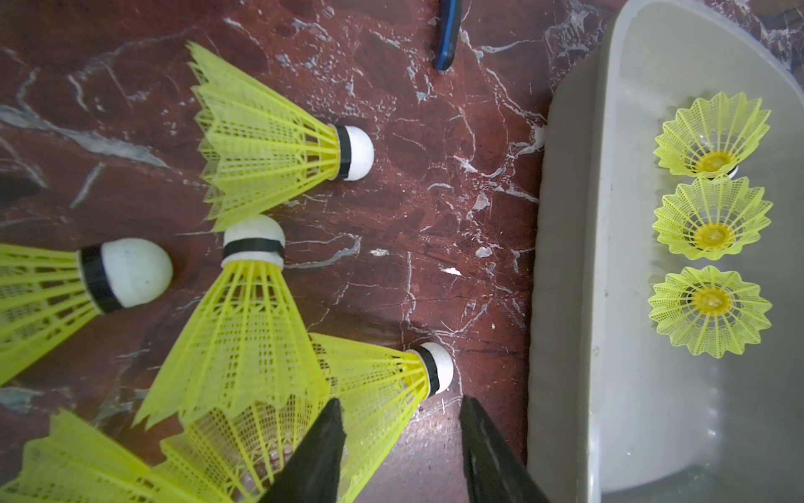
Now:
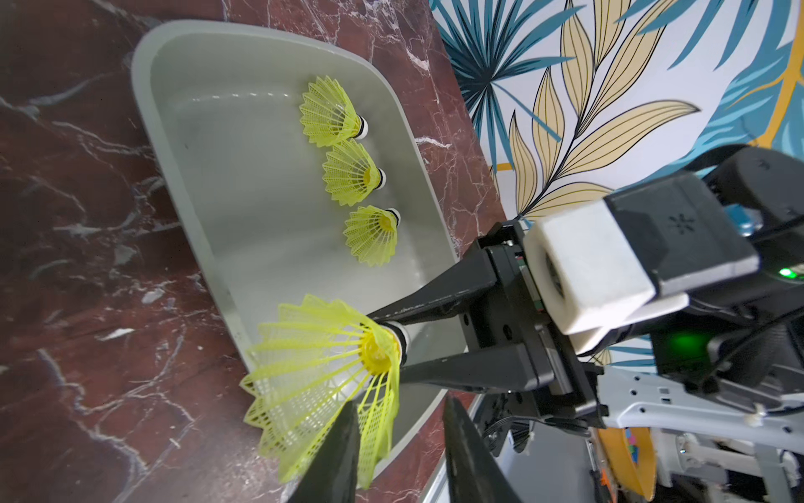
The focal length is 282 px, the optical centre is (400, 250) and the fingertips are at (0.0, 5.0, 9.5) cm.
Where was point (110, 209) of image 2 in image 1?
[489, 157]
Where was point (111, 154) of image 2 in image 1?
[508, 109]
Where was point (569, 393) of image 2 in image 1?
out of view
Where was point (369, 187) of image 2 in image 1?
[711, 246]
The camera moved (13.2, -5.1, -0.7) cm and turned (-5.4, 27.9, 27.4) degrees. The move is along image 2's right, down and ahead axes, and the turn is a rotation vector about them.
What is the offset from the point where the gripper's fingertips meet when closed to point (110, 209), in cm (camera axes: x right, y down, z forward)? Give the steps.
Match in image 1: (489, 157)
Lens distortion: small
With the camera's turn undone = (489, 157) rotated by (5.4, -27.9, -27.4) degrees = (292, 127)
Parallax in x = 292 - 110 = 182 px
Pixels from centre = 292 - 400 = -108 px
Depth = (focal length * move right - pixels from centre * move ahead) / parallax = (282 * 13.2 - (-108) * (-0.7)) / 182 = (3722.4 - 75.6) / 182 = 3646.8 / 182 = 20.0 cm
Right of the camera ~ -20.7 cm
Down from the camera ~ -2.7 cm
Offset = (right, down, depth) - fingertips = (-20.7, -2.7, 20.0) - (0.0, 5.0, 9.5) = (-20.7, -7.7, 10.5) cm
Between the fingers? no
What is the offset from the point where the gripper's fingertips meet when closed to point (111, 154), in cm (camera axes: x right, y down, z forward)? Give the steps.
Match in image 1: (508, 109)
Lens distortion: small
With the camera's turn undone = (508, 109) rotated by (5.4, -27.9, -27.4) degrees = (286, 73)
Parallax in x = 286 - 111 = 175 px
Pixels from centre = 286 - 400 = -114 px
Depth = (focal length * move right - pixels from centre * move ahead) / parallax = (282 * 13.2 - (-114) * (-0.7)) / 175 = (3722.4 - 79.8) / 175 = 3642.6 / 175 = 20.8 cm
Right of the camera ~ -21.4 cm
Down from the camera ~ -6.7 cm
Offset = (right, down, depth) - fingertips = (-21.4, -6.7, 20.8) - (0.0, 5.0, 9.5) = (-21.4, -11.7, 11.3) cm
Between the fingers? no
